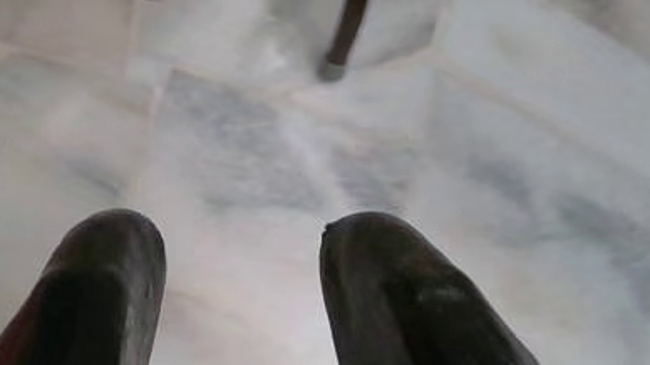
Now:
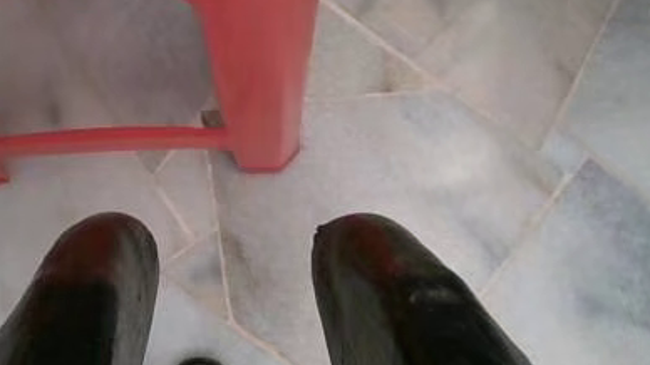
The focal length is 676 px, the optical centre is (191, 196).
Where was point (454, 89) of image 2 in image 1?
[26, 47]
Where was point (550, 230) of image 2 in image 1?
[159, 148]
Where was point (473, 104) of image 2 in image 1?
[48, 56]
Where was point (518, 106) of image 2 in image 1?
[91, 43]
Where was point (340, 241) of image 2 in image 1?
on the gripper
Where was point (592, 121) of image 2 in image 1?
[165, 33]
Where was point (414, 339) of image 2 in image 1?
on the gripper
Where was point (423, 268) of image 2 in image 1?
on the gripper
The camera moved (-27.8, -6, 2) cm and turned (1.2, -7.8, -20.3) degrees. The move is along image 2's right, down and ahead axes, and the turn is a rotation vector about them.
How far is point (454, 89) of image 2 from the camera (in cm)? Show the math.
Same point in image 1: (26, 47)
Lens distortion: small
Without the rotation = (26, 47) rotated by (-1.2, 7.8, 20.3) degrees = (177, 33)
Shift in x = 177 - 454 = -277 px
Pixels from centre = 177 - 191 = -14 px
Depth = (focal length * move right - pixels from centre * move ahead) / shift = (676 * (-27.8) - (-14) * 2) / (-277) = (-18792.8 - (-28)) / (-277) = -18764.8 / (-277) = 67.7 cm
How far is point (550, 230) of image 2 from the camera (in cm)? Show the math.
Same point in image 1: (159, 148)
Lens distortion: small
Without the rotation = (159, 148) rotated by (-1.2, 7.8, 20.3) degrees = (266, 170)
Shift in x = 266 - 550 = -284 px
Pixels from centre = 266 - 191 = 75 px
Depth = (focal length * move right - pixels from centre * move ahead) / shift = (676 * (-27.8) - 75 * 2) / (-284) = (-18792.8 - 150) / (-284) = -18942.8 / (-284) = 66.7 cm
